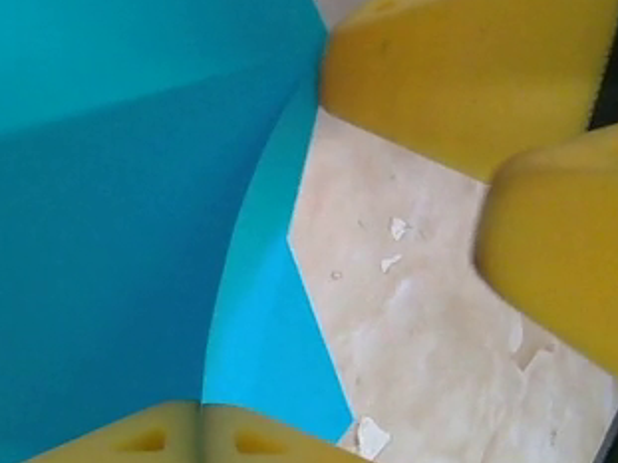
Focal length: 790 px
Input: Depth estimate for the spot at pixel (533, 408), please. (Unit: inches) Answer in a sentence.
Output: The spot at pixel (533, 408) appears at a camera distance of 11.6 inches.
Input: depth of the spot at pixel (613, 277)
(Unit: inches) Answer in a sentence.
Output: The distance from the camera to the spot at pixel (613, 277) is 3.3 inches.
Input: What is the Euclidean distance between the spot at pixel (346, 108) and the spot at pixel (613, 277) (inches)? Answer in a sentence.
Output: Going straight from the spot at pixel (346, 108) to the spot at pixel (613, 277) covers 2.8 inches.
